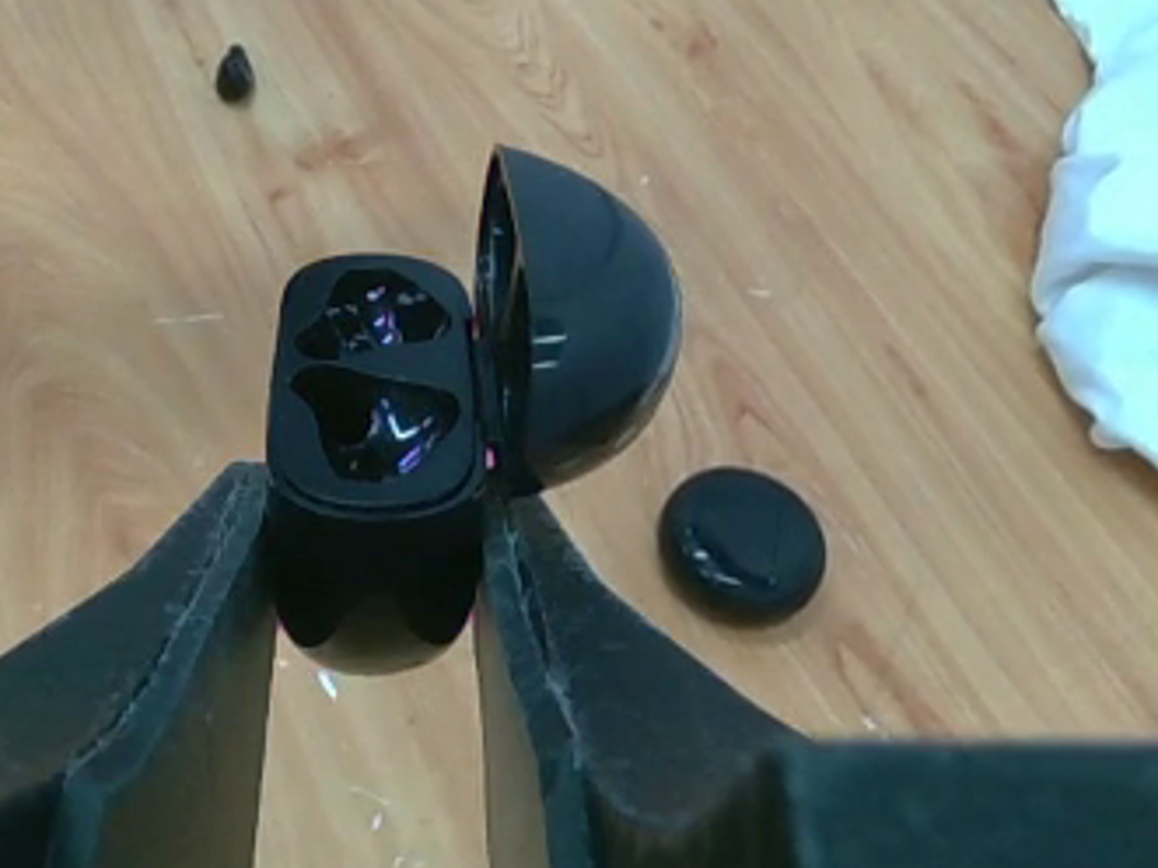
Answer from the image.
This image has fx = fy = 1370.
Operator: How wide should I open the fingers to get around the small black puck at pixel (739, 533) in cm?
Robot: 4.7 centimetres
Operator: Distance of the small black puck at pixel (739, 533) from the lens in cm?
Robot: 38.9 centimetres
